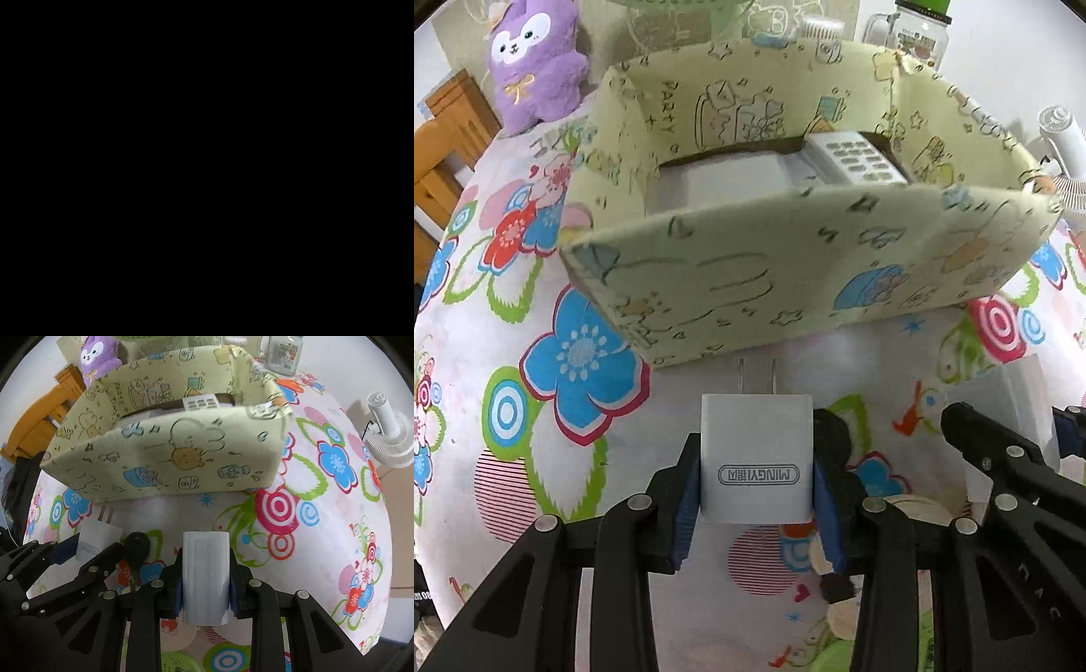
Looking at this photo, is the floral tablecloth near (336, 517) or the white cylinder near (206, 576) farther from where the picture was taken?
the floral tablecloth

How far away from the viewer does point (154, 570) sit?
approximately 14.2 centimetres

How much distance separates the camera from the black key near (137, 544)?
approximately 14.6 centimetres

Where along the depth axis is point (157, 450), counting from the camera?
approximately 8.5 centimetres

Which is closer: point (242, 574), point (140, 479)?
point (242, 574)

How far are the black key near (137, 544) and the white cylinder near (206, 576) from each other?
approximately 9.4 centimetres

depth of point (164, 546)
approximately 14.8 centimetres

